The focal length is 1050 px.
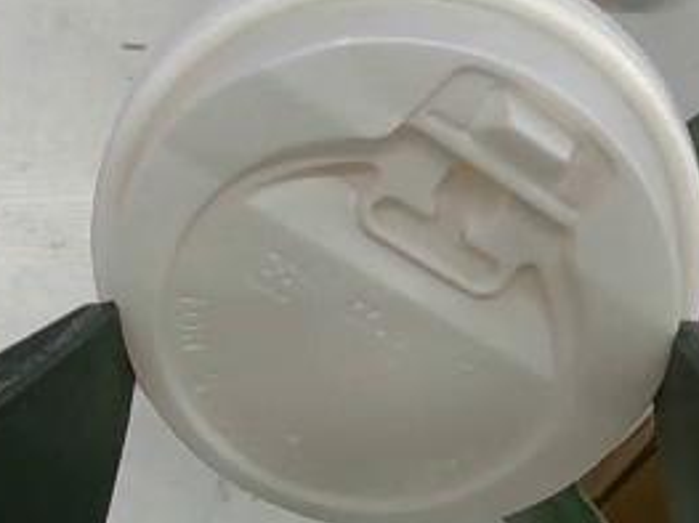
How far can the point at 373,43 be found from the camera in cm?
12.5

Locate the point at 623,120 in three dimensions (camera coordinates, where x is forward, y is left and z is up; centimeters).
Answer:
(12.8, -3.4, 1.8)

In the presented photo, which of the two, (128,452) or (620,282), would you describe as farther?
(128,452)

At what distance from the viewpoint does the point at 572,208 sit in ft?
0.430

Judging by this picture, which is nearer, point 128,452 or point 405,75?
point 405,75

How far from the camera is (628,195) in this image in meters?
0.130

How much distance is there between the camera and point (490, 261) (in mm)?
138

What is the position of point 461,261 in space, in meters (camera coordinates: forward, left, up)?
(0.138, -0.015, 0.000)

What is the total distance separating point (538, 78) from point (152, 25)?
0.455m

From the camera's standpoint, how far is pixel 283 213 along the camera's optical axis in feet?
0.454

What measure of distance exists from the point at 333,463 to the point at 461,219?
44 mm

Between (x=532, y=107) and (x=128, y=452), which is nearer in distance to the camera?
(x=532, y=107)

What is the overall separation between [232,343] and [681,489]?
0.063 metres

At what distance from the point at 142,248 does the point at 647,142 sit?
6.9 cm

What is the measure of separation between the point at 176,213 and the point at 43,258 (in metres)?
0.409

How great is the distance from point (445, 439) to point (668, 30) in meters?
0.513

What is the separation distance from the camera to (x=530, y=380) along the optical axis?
145 millimetres

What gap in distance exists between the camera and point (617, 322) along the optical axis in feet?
0.455

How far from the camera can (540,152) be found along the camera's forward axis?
0.127 metres

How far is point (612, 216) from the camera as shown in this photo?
0.430 feet

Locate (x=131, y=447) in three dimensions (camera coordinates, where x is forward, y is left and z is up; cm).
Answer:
(52.8, 10.6, -9.1)
